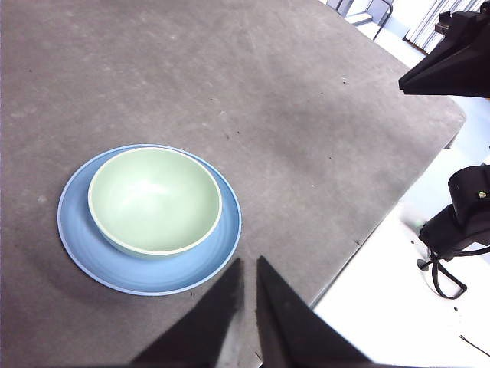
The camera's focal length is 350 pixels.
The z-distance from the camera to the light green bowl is 42.7 cm.
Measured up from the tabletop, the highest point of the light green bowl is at 4.2 cm.
